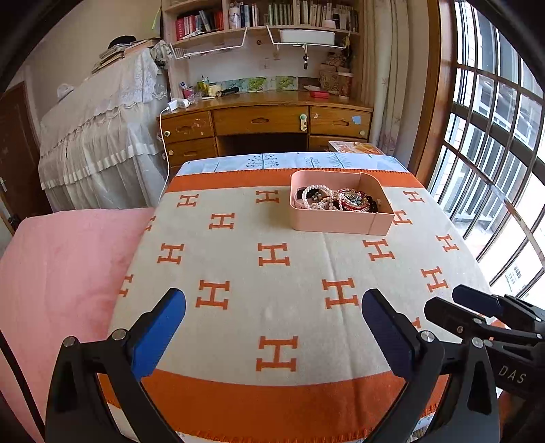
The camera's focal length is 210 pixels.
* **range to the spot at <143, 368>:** 58 mm
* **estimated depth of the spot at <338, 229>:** 337 mm
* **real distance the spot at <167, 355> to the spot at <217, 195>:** 327 mm
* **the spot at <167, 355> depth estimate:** 207 mm
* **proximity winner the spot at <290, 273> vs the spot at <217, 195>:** The spot at <290, 273>
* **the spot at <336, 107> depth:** 880 mm
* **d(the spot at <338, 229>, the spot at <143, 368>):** 328 mm
